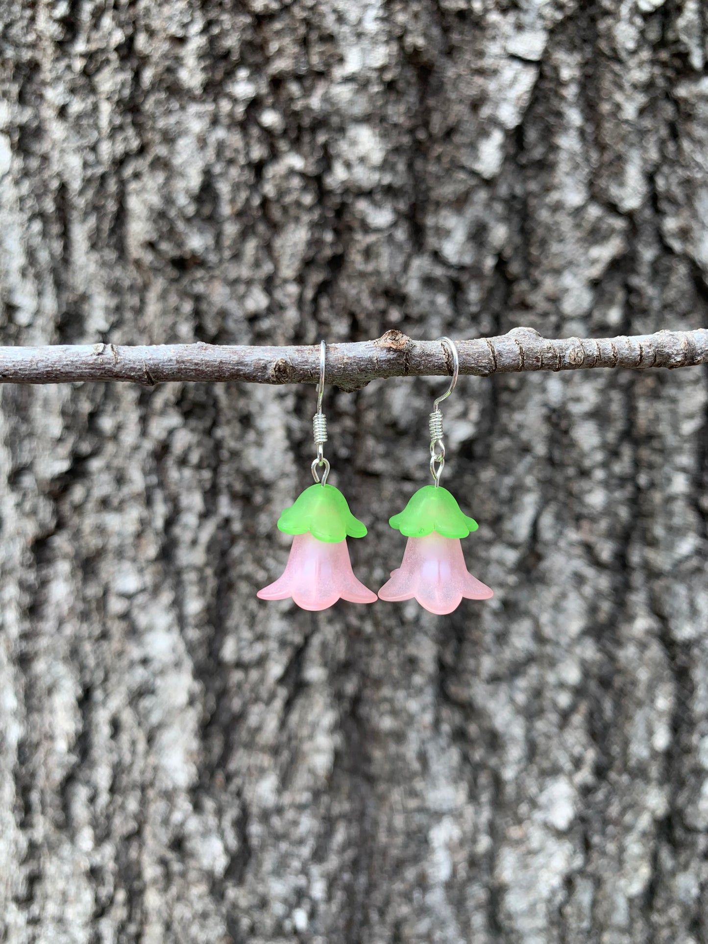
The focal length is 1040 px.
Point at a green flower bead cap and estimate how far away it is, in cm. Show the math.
Position in the image: (432, 515)
Endpoints: (389, 518), (473, 518)
Size in the image = 473 − 389 = 84 px
Real size ≈ 1.3 cm
Depth = focal length × real size / size in the image = 1040 × 1.3 / 84 = 16.1 cm
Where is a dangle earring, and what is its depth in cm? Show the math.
Position in the image: (435, 534)
Endpoints: (431, 612), (443, 338)
Size in the image = √((443 − 431)² + (612 − 338)²) = 274 px
Real size ≈ 4.4 cm
Depth = focal length × real size / size in the image = 1040 × 4.4 / 274 = 16.7 cm
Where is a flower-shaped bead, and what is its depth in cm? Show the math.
Position in the image: (319, 552)
Endpoints: (316, 609), (322, 485)
Size in the image = √((322 − 316)² + (609 − 485)²) = 124 px
Real size ≈ 1.9 cm
Depth = focal length × real size / size in the image = 1040 × 1.9 / 124 = 15.9 cm
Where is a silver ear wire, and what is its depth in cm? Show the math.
Position in the image: (439, 416)
Endpoints: (435, 486), (452, 341)
Size in the image = √((452 − 435)² + (486 − 341)²) = 146 px
Real size ≈ 2.4 cm
Depth = focal length × real size / size in the image = 1040 × 2.4 / 146 = 17.1 cm
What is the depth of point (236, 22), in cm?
17.9
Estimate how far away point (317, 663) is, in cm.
20.3
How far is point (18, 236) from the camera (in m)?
0.187
